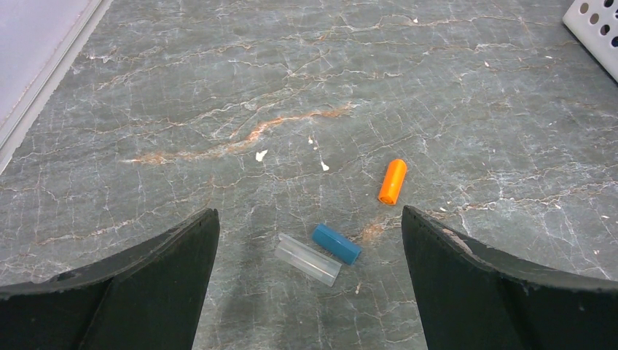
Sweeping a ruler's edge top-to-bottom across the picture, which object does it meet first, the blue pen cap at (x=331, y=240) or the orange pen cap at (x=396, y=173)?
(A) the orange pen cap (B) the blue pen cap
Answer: (A)
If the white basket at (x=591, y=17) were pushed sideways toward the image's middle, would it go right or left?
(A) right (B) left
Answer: (B)
